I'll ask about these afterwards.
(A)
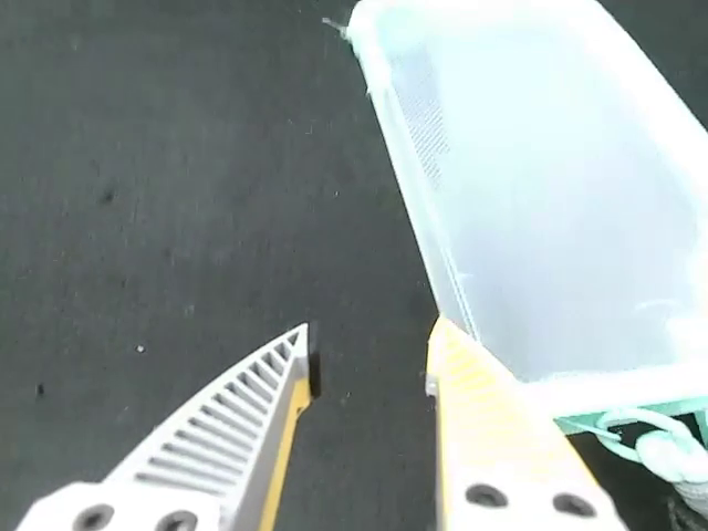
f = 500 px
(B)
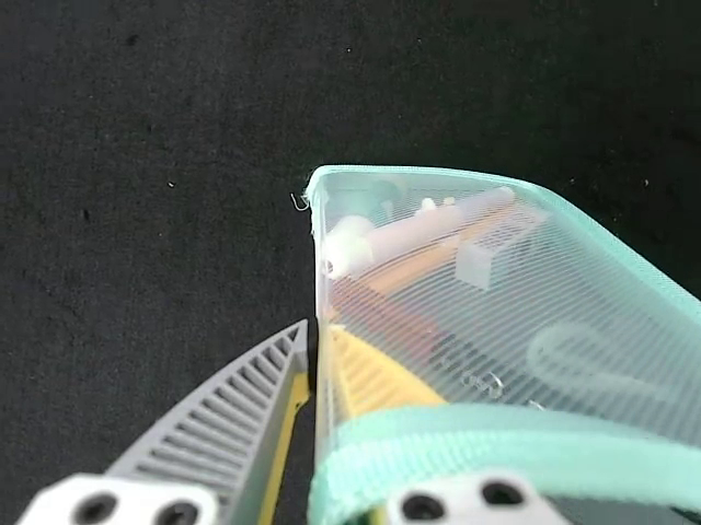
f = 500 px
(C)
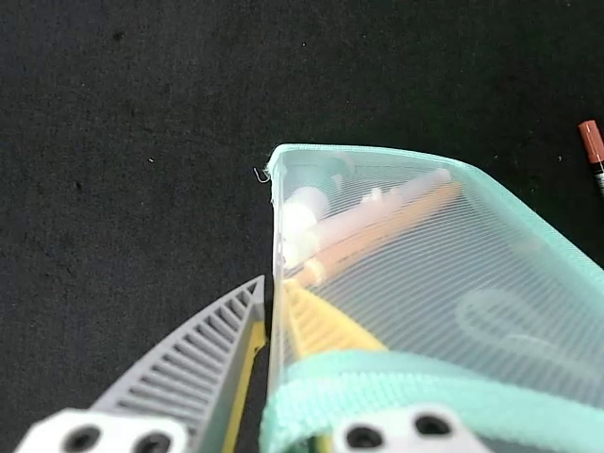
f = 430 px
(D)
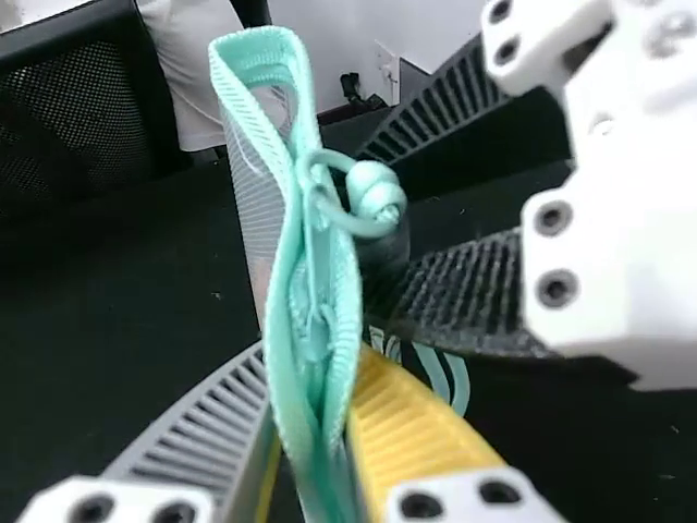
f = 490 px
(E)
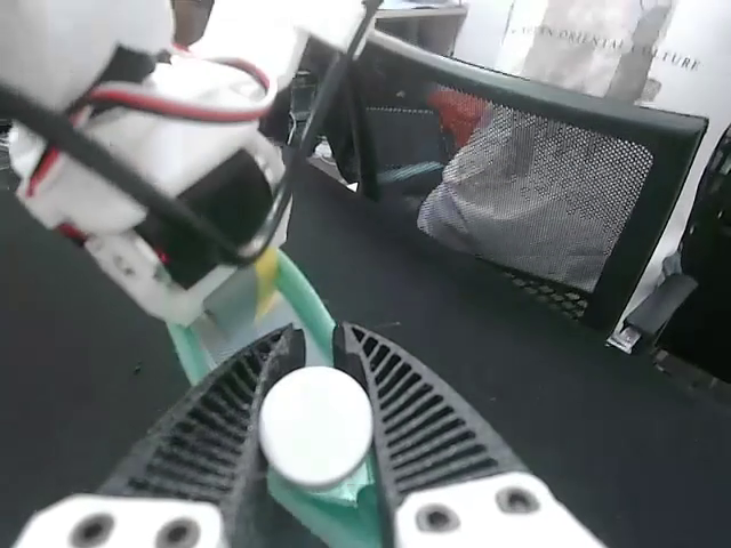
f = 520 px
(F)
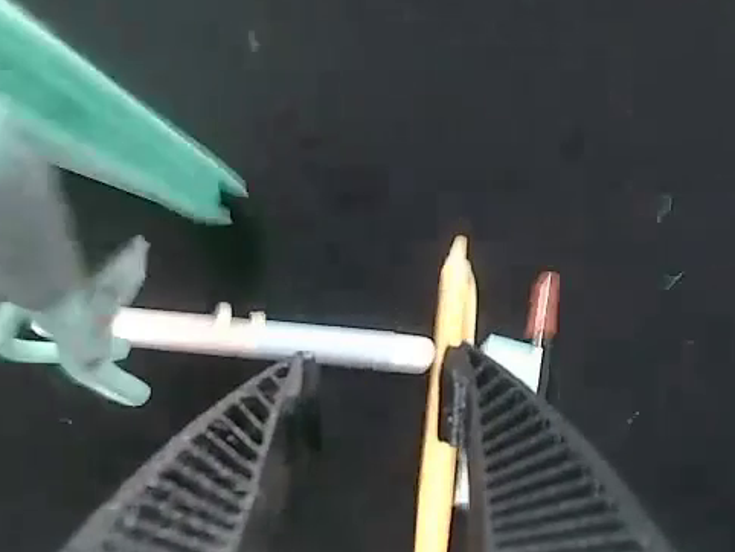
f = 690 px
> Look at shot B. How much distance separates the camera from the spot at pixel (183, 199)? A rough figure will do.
Roughly 237 mm.
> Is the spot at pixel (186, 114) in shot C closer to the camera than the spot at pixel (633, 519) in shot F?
No.
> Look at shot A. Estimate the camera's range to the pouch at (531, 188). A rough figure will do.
Roughly 215 mm.
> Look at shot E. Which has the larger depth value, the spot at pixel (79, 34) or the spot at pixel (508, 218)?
The spot at pixel (508, 218).
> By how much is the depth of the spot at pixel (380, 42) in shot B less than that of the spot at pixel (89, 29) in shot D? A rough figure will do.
249 mm.
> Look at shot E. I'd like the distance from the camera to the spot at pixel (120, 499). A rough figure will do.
Roughly 77 mm.
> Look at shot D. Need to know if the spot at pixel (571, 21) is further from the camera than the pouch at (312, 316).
No.
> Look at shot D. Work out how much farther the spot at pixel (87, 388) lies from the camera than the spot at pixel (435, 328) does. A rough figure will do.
Roughly 237 mm.
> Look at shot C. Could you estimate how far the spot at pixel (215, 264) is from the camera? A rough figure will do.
Roughly 249 mm.
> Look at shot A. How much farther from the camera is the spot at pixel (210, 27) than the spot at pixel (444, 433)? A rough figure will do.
Roughly 155 mm.
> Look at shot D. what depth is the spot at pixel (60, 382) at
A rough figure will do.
Roughly 331 mm.
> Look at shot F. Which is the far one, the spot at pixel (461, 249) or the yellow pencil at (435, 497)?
The spot at pixel (461, 249).
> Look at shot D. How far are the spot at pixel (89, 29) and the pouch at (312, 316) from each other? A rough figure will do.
Roughly 495 mm.
